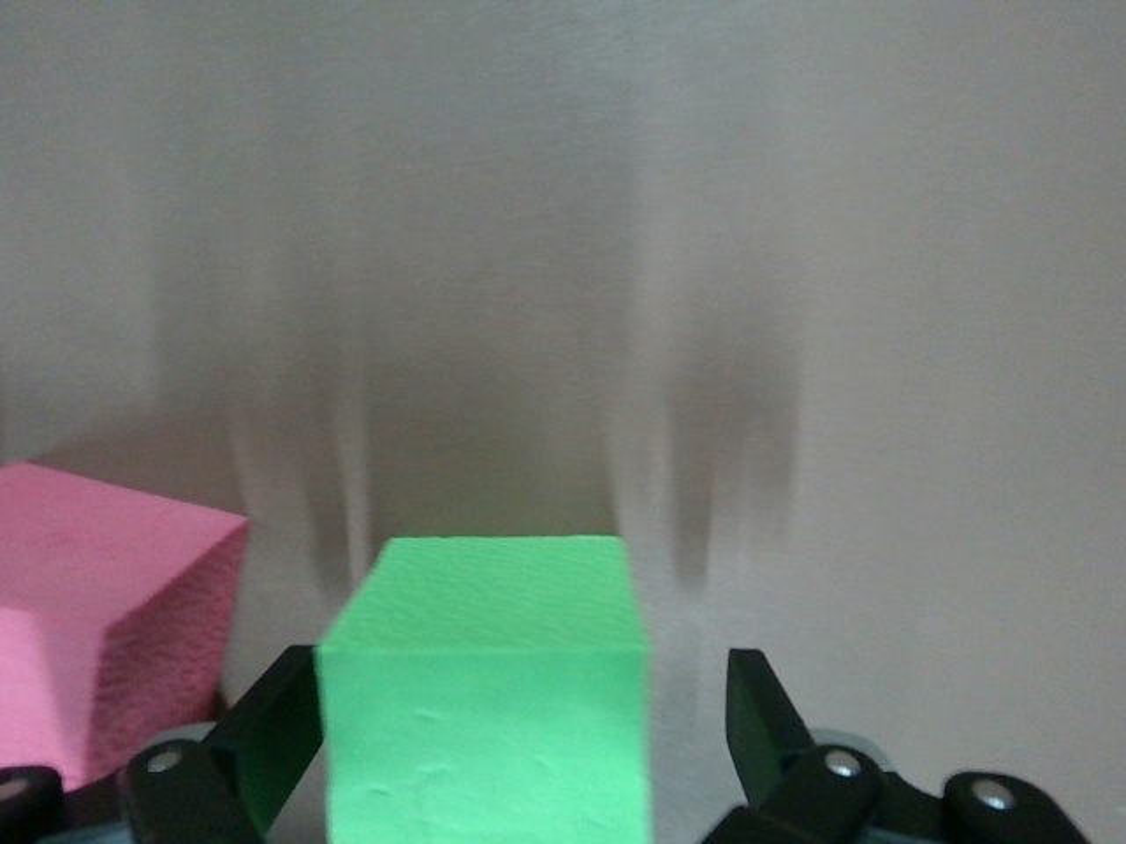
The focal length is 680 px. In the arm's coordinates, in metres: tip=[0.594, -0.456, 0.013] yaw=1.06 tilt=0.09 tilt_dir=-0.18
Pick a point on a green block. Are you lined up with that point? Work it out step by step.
Green block: at (484, 704)
Where the gripper would land: (525, 687)
Gap right in the picture ≈ -0.005 m
Gap up in the picture ≈ 0.025 m, ignoring height (the point only appears below the landing spot because of the viewpoint)
Picture right, in the arm's axes = (cos(yaw), sin(yaw)) = (cos(1.06), sin(1.06)) = (0.489, 0.872)
Picture up, in the arm's axes = (-sin(yaw), cos(yaw)) = (-0.872, 0.489)
Move = gap right × picture right + gap up × picture up = -0.005 × (0.489, 0.872) + 0.025 × (-0.872, 0.489) = (-0.024, 0.008) m
Goal = tip + move = (0.594, -0.456) + (-0.024, 0.008) = (0.570, -0.448) m
Distance to move = √((-0.024)² + 0.008²) = 0.025 m
Lined up (within 0.02 m)? 0.025 ≥ 0.02, so no
